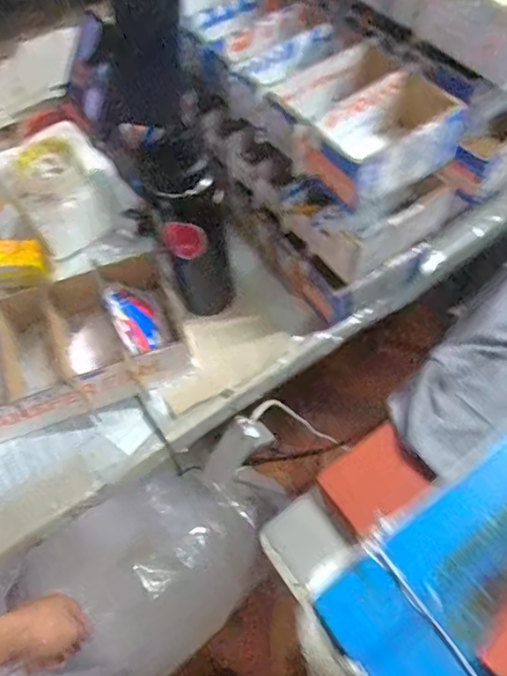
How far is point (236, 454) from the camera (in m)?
0.75
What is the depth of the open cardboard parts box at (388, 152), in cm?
60.9
